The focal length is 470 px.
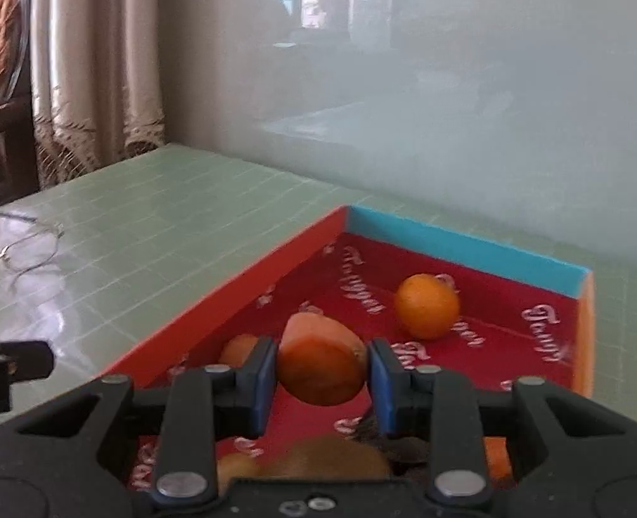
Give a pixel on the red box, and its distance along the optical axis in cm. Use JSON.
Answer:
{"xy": [232, 298], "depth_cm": 22.8}

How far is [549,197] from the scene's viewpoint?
422mm

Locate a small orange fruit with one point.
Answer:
[242, 350]

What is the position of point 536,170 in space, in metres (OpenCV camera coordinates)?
(0.212, -0.085, 0.420)

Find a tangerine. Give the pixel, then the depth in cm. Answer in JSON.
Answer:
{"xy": [427, 306], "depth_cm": 26.4}

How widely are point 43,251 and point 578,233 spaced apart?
1.609 ft

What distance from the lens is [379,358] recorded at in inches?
4.47

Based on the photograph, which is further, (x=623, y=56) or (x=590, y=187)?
(x=590, y=187)

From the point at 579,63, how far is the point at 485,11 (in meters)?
0.103

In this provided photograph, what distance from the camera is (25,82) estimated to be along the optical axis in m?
0.656

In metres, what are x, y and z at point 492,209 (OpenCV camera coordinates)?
(0.178, -0.050, 0.462)

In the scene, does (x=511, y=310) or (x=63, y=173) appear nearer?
(x=511, y=310)

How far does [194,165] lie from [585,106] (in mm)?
435

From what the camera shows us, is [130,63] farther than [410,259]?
Yes

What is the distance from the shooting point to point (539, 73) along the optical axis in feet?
1.256

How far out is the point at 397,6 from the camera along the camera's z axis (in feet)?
1.423

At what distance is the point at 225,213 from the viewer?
43.0cm

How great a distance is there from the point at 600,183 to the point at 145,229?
420 mm

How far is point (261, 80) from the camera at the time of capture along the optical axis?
564 millimetres

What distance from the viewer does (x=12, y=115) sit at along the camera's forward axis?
62.9 cm
